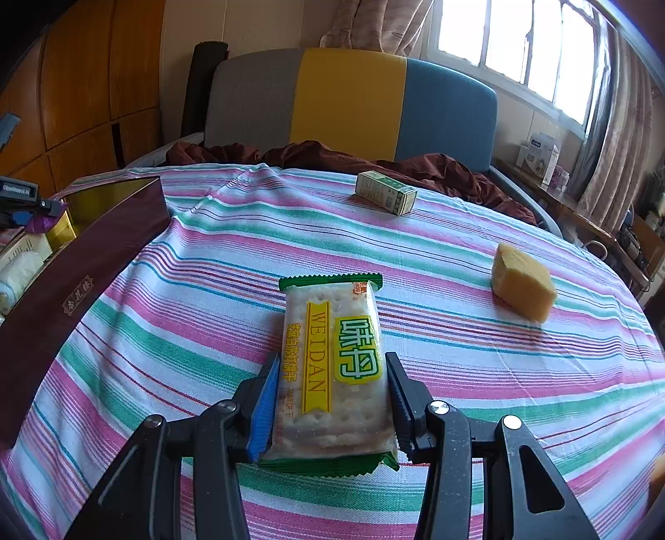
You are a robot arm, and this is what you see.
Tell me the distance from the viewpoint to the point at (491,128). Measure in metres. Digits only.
0.667
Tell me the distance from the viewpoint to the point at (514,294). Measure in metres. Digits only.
0.185
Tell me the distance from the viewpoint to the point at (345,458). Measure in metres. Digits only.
0.078
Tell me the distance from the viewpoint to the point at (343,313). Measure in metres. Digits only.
0.124
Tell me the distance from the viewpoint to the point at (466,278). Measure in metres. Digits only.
0.213
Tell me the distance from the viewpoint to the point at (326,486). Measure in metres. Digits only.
0.085
